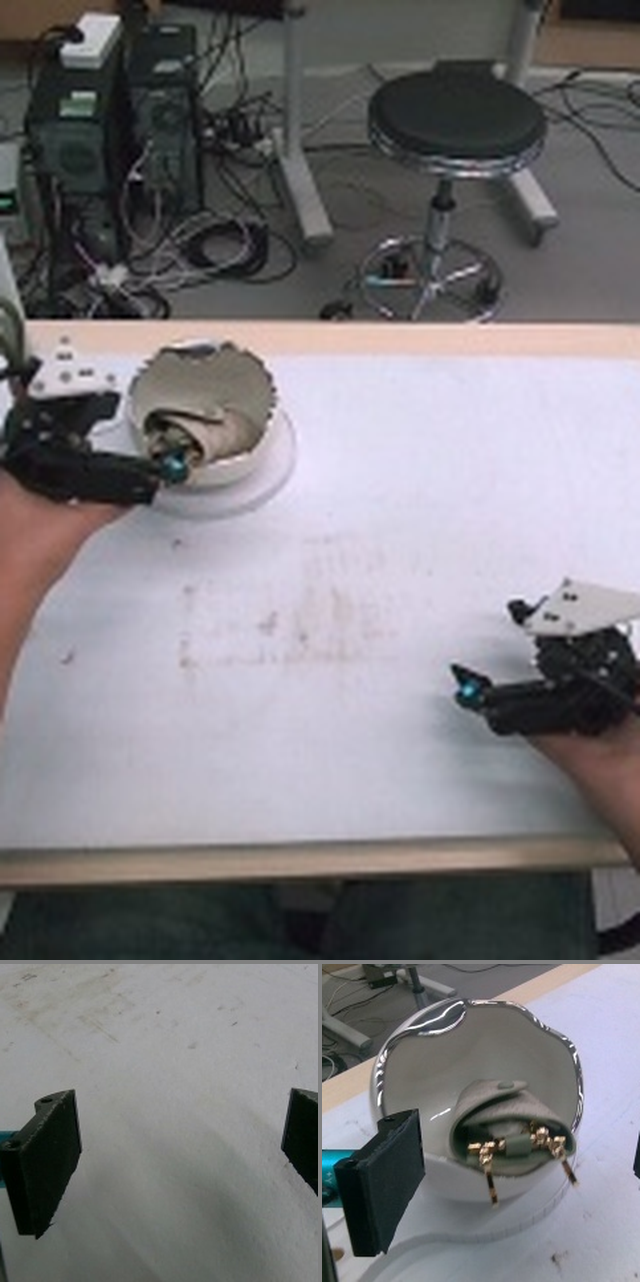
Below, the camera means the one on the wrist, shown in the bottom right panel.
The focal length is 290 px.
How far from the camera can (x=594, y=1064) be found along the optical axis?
0.999 feet

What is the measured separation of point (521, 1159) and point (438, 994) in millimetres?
1688

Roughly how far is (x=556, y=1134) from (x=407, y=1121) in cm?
7.5

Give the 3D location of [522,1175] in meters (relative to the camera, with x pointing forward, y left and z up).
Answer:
(0.149, -0.022, -0.027)

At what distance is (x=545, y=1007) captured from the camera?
0.393m

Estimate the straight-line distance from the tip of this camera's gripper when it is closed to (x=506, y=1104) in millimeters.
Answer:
35

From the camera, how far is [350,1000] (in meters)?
1.756

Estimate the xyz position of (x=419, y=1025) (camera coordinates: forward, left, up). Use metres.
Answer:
(0.164, 0.034, 0.055)

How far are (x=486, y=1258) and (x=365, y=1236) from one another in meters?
0.136

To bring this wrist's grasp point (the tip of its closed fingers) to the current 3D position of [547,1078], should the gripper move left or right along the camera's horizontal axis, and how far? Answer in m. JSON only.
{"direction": "right", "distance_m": 0.031}

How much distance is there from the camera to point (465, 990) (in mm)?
1705

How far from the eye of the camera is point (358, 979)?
1.947 meters

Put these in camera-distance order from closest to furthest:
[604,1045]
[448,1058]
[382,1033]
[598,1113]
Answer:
[448,1058]
[598,1113]
[604,1045]
[382,1033]

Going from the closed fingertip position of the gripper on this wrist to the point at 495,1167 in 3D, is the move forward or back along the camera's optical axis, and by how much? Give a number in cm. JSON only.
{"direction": "forward", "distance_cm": 3.0}

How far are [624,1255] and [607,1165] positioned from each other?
6.9 cm

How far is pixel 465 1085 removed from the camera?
0.239 meters

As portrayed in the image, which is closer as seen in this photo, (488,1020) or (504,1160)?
(504,1160)

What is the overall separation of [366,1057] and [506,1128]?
1.371 meters

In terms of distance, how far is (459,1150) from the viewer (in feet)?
0.465

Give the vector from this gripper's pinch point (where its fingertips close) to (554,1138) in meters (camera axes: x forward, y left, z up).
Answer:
(0.027, -0.017, -0.001)

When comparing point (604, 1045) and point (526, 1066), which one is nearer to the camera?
point (526, 1066)

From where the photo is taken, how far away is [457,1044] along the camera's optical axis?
22.4 cm

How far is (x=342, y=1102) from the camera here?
319 mm

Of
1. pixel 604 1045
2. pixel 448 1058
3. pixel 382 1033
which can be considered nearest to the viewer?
pixel 448 1058

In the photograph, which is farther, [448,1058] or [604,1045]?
[604,1045]

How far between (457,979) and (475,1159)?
1.902m

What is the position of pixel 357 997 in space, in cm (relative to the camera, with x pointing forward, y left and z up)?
(176.7, 73.9, 75.2)
